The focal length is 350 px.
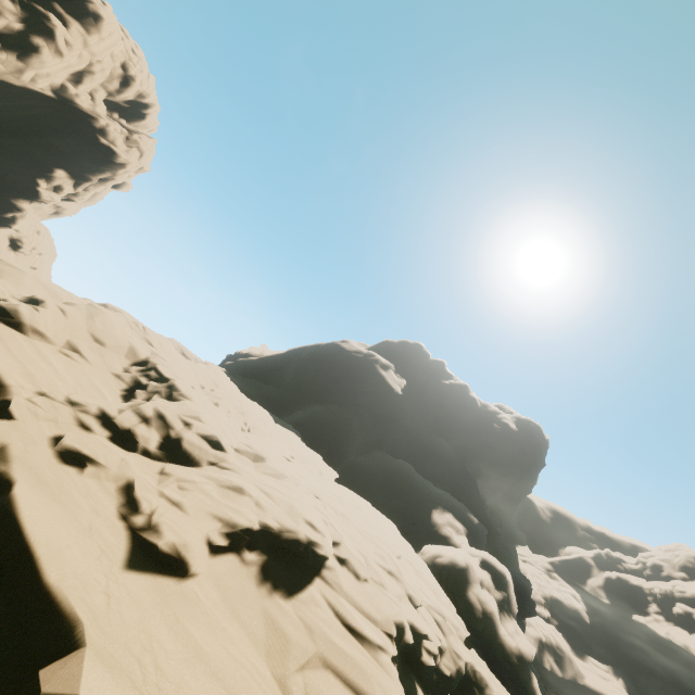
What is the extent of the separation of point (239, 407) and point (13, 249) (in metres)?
63.9

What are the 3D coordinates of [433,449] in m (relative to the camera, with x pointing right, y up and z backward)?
(11.88, -13.97, -47.81)

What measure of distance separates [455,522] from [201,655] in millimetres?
31132

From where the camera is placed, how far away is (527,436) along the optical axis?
178 ft

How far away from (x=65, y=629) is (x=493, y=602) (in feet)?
82.6

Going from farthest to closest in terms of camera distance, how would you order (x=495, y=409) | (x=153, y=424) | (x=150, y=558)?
(x=495, y=409) → (x=153, y=424) → (x=150, y=558)

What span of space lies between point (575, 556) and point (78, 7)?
10693 centimetres

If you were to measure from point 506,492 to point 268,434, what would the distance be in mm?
42624

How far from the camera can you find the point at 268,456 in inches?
592

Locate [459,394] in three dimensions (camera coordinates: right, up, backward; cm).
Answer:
(1894, -796, -5856)

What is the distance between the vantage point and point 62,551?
20.1ft

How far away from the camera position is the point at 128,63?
46875 millimetres

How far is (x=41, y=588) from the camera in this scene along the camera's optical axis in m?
5.50

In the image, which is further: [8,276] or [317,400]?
[317,400]

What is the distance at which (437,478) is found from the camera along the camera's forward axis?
46.4 meters

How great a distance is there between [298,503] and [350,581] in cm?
285

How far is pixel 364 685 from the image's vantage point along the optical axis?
7828 mm

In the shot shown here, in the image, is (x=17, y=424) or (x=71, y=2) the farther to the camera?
(x=71, y=2)

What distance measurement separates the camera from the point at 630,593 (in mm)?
53281

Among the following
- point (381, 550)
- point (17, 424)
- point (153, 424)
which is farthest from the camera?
point (381, 550)

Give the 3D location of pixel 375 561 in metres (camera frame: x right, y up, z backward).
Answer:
(1.00, -7.73, -12.52)

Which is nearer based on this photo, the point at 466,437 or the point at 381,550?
the point at 381,550

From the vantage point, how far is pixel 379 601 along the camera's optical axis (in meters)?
10.8
